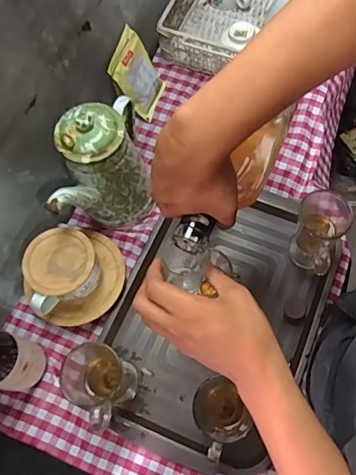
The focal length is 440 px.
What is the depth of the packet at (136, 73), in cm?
77.1
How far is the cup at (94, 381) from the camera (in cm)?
60.6
